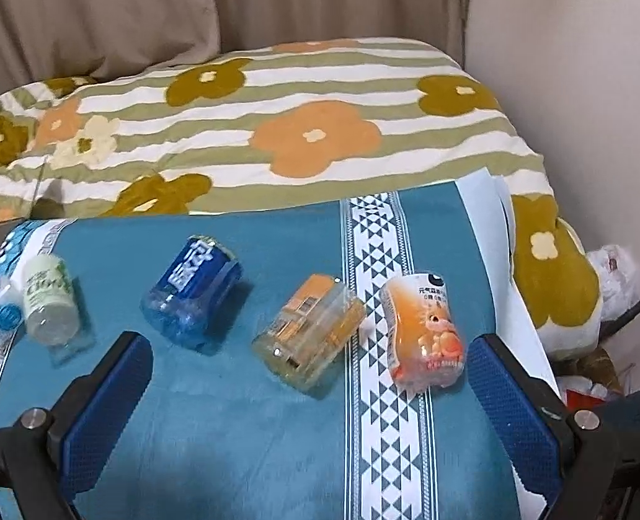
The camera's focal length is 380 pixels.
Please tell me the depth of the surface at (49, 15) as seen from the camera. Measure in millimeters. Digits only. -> 974
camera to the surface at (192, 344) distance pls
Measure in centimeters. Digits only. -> 33.0
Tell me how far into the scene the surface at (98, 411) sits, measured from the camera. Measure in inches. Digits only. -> 2.9
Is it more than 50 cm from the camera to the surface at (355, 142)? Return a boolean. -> true
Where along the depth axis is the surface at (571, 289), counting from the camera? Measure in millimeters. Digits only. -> 476
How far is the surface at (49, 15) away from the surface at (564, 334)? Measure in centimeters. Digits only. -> 184.1
